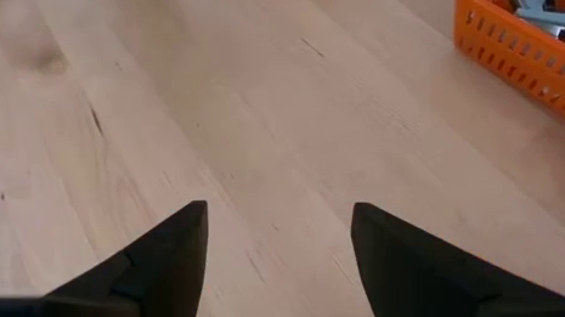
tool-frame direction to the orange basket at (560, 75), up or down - up
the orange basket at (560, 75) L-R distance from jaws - right: 16cm
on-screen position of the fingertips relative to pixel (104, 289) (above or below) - above
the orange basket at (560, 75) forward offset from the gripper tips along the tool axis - 12cm
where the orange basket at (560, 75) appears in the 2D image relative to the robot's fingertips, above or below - above
